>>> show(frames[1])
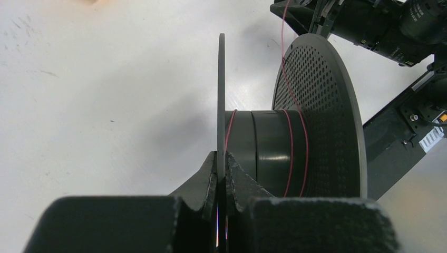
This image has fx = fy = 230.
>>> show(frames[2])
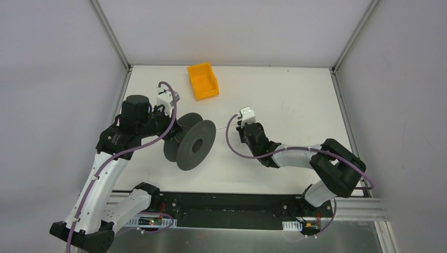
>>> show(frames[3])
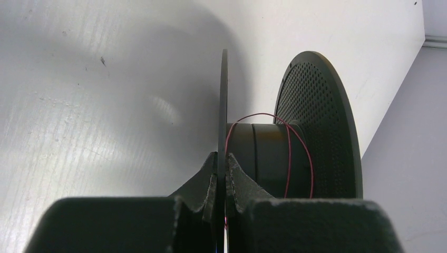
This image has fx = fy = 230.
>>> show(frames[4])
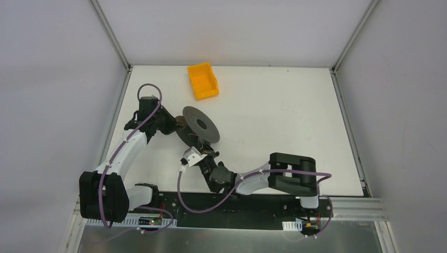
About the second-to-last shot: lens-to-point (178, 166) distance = 26.9 centimetres
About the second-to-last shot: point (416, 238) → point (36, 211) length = 88.5 centimetres
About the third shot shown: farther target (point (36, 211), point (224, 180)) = point (36, 211)
